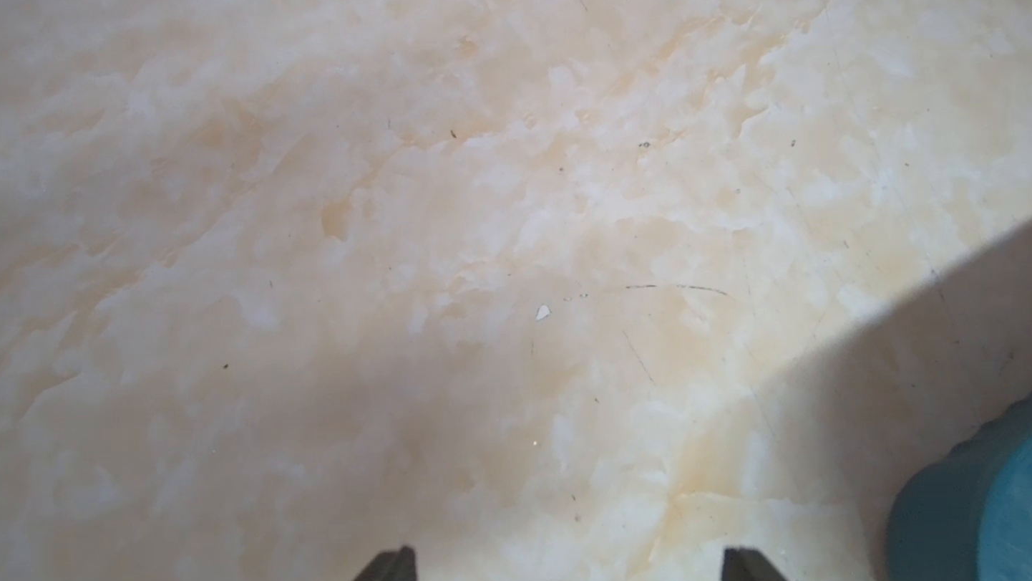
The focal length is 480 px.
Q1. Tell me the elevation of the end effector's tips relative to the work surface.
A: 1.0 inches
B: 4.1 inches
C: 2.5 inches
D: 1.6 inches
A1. B

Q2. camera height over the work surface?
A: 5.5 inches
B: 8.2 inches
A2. B

